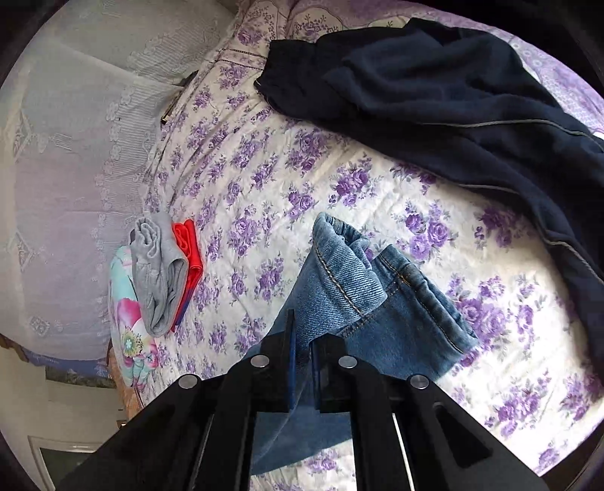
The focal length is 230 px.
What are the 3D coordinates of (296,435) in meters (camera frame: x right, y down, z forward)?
(-0.008, 0.219, 0.225)

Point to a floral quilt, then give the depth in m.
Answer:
(128,332), 0.524 m

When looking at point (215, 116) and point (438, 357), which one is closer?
point (438, 357)

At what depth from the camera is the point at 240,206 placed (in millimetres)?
372

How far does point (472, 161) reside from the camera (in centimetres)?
14.9

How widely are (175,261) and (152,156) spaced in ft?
1.102

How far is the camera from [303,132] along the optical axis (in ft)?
1.002

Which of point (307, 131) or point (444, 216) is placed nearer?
point (444, 216)

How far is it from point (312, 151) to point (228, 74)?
13.50 inches

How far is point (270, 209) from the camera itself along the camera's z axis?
12.85 inches

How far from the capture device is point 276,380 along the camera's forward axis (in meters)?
0.068

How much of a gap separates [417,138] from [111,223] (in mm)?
897

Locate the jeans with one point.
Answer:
(378,298)

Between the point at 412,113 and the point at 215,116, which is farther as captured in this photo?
the point at 215,116

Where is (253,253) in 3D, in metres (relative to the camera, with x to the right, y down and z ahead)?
(-0.073, -0.005, 0.336)

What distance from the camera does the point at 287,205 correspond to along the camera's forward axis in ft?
1.011

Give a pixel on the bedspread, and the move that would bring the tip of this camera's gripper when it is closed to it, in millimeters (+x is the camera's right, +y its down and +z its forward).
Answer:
(264,181), offset (-60, -152, 211)

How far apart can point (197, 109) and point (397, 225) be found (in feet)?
1.679

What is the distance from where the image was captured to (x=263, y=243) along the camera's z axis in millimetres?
327

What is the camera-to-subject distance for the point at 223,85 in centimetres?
40.1
